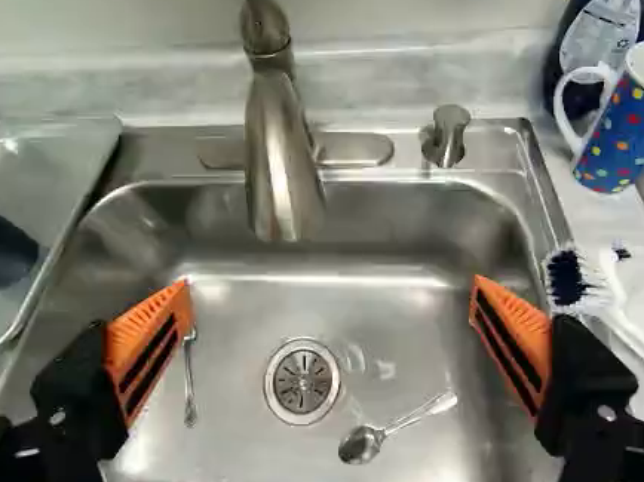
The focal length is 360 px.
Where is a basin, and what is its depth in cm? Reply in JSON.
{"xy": [368, 298], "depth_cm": 56.5}
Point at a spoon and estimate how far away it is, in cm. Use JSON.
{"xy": [359, 447], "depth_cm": 46.5}
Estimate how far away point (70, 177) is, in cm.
48.1
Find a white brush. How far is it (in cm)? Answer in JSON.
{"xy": [579, 286], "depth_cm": 30.4}
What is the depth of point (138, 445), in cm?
48.6
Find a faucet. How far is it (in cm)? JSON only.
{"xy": [282, 184], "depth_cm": 21.1}
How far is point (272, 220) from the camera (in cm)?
21.4
